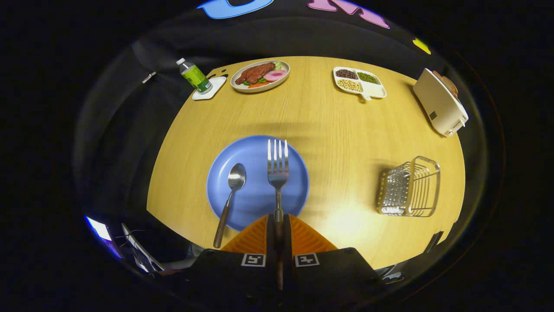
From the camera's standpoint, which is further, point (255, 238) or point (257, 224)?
point (257, 224)

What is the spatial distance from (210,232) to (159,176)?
296mm

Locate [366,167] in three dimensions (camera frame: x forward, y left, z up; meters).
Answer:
(0.245, -0.171, -0.013)

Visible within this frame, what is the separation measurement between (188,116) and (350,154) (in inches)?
20.76

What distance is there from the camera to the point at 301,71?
38.9cm

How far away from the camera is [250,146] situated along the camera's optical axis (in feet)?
0.966

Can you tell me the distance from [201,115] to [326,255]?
0.501 metres

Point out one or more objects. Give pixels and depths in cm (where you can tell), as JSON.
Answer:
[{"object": "wooden table", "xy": [337, 125], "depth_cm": 28.9}, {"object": "spoon", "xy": [231, 194], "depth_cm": 26.2}, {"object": "wire cutlery holder", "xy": [409, 187]}, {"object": "fork", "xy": [278, 166]}, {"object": "blue plate", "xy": [256, 199], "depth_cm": 26.2}, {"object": "white toaster", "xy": [439, 102]}]

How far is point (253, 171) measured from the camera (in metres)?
0.282

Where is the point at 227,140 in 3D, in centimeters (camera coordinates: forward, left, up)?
(33.5, 13.4, 6.2)

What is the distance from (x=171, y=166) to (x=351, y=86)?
1.982 ft

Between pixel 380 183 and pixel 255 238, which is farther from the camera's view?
pixel 380 183

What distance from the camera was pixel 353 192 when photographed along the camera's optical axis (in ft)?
0.771

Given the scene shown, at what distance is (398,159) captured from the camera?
0.231 metres

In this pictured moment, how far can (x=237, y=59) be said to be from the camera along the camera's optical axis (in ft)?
1.710

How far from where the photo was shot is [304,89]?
1.143 feet

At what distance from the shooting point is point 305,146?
0.940ft

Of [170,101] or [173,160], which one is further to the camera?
[170,101]
